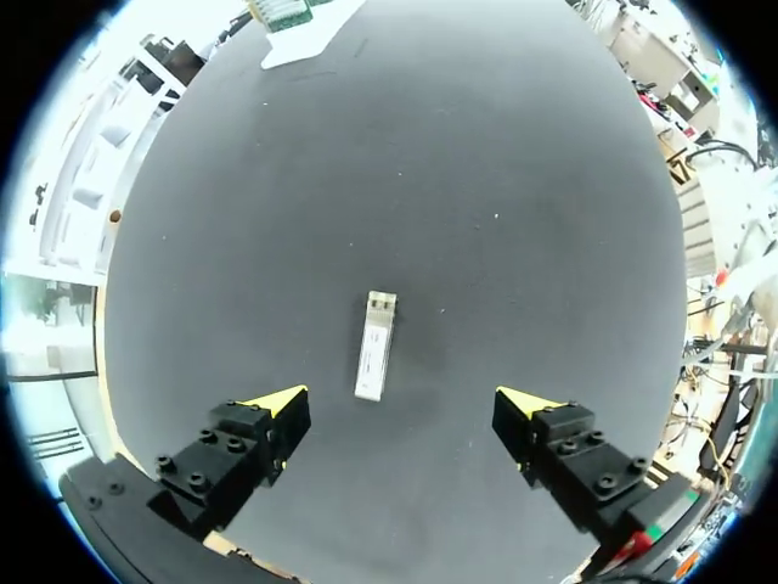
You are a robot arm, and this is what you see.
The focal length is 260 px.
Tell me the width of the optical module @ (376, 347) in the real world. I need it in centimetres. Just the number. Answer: 1.5
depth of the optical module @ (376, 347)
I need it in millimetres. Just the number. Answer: 126
